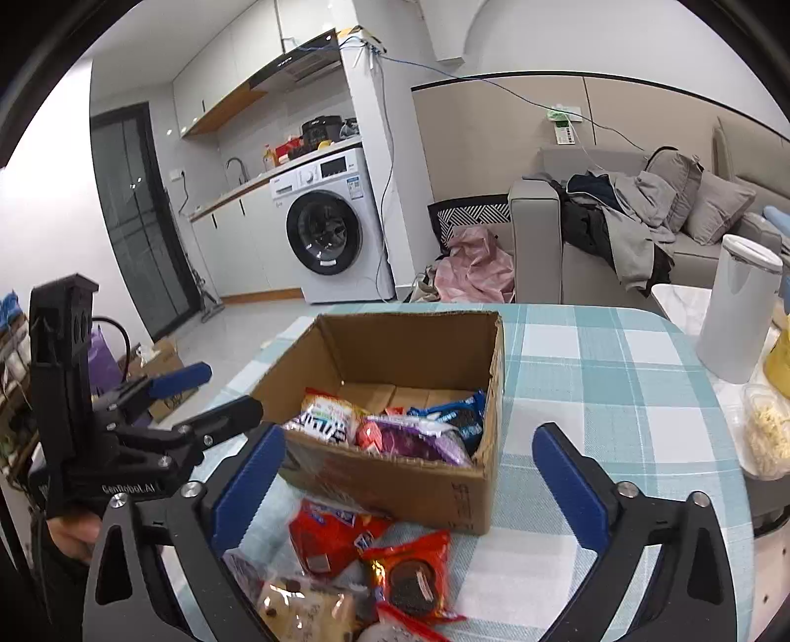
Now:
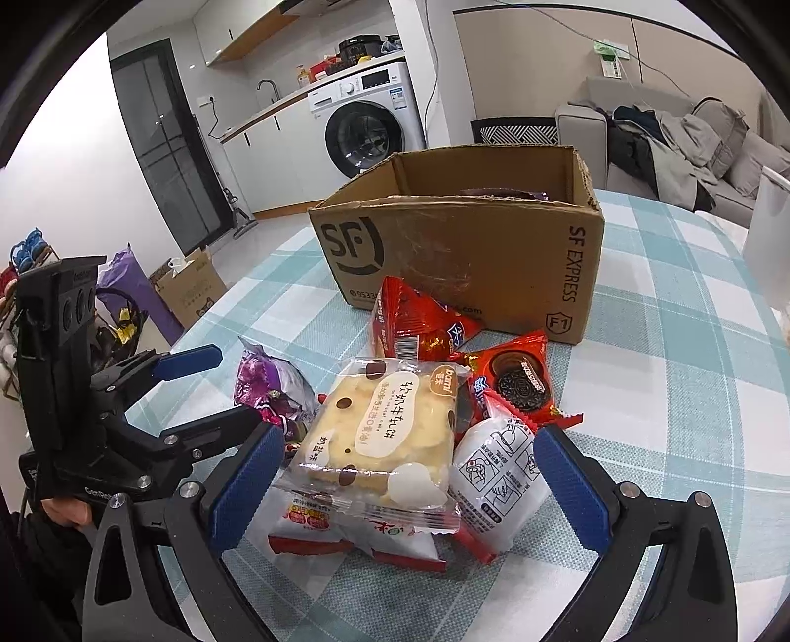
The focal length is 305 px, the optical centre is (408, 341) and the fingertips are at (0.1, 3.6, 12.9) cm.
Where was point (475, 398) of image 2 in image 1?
[374, 602]
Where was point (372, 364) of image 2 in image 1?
[290, 581]
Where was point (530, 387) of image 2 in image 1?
[420, 596]
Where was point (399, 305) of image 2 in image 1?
[308, 533]
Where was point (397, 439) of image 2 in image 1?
out of view
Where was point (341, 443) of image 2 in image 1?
out of view
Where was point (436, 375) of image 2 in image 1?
[336, 603]
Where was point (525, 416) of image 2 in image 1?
[411, 621]
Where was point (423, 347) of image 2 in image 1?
[332, 560]
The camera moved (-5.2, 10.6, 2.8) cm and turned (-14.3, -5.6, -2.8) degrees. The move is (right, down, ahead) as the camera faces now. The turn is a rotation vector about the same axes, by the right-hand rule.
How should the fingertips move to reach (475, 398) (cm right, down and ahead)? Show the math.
In image 1: (374, 602)
Lens distortion: too large to triangulate
Depth ~ 16.6 cm
Right of the camera = (x - centre x) * depth / focal length = (475 - 408) * 16.6 / 305 = 3.6 cm
Down from the camera = (y - centre y) * depth / focal length = (398 - 341) * 16.6 / 305 = 3.1 cm
Offset = (right, down, depth) - fingertips = (3.6, 3.1, 16.6) - (0.1, 3.6, 12.9) = (3.5, -0.5, 3.7) cm
Between the fingers? no
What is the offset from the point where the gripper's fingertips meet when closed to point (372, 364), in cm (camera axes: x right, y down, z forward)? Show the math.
In image 1: (290, 581)
Lens distortion: too large to triangulate
Depth ~ 16.3 cm
Right of the camera = (x - centre x) * depth / focal length = (372 - 408) * 16.3 / 305 = -1.9 cm
Down from the camera = (y - centre y) * depth / focal length = (364 - 341) * 16.3 / 305 = 1.2 cm
Offset = (right, down, depth) - fingertips = (-1.9, 1.2, 16.3) - (0.1, 3.6, 12.9) = (-2.0, -2.4, 3.4) cm
Between the fingers? no
